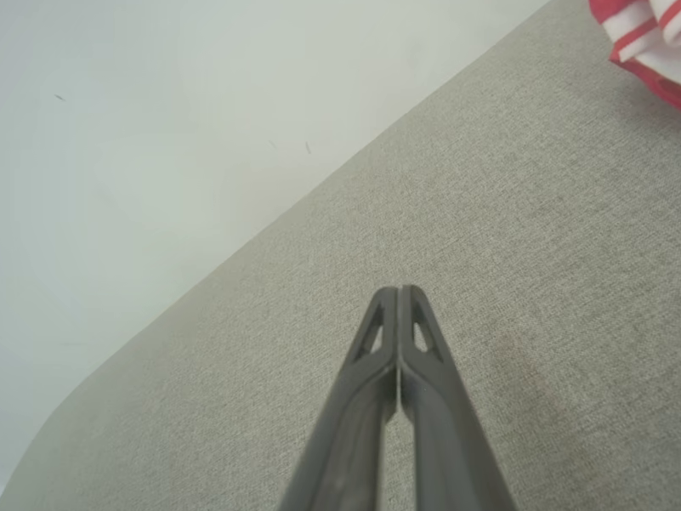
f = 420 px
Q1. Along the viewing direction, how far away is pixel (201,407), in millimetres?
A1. 283

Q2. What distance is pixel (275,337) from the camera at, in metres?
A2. 0.280

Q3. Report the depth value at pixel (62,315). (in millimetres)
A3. 771

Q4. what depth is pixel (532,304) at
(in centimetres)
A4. 16.2

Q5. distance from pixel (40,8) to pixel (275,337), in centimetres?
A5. 53.0

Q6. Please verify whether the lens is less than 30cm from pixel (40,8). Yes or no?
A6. No

